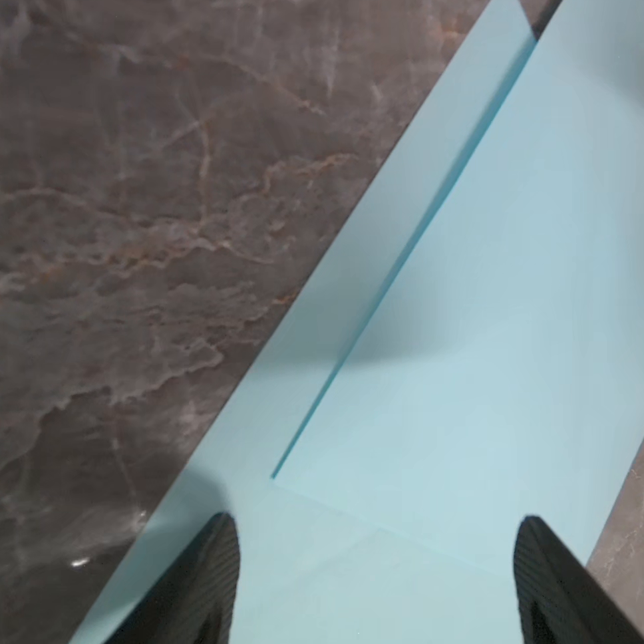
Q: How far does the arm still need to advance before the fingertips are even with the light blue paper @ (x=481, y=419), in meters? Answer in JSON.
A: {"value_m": 0.050}
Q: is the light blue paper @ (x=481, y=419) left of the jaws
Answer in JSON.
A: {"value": false}
